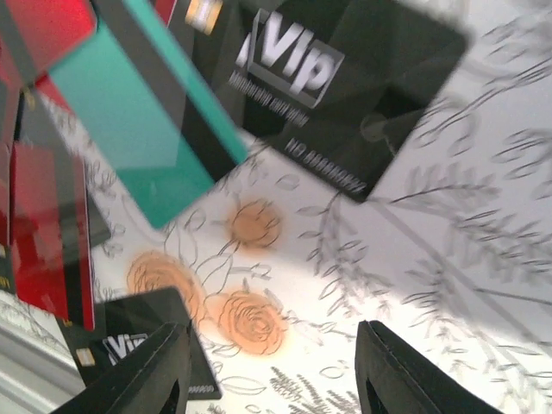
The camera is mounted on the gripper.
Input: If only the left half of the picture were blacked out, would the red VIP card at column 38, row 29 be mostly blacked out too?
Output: Yes
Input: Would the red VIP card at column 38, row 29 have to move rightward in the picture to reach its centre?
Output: Yes
